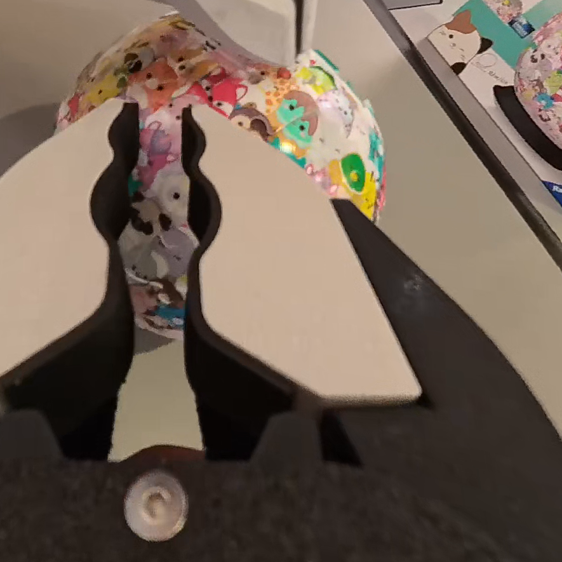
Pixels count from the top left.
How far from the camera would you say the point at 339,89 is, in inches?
6.5
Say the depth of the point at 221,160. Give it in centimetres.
10.1
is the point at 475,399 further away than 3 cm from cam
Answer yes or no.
yes
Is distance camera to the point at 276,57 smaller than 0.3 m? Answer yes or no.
yes
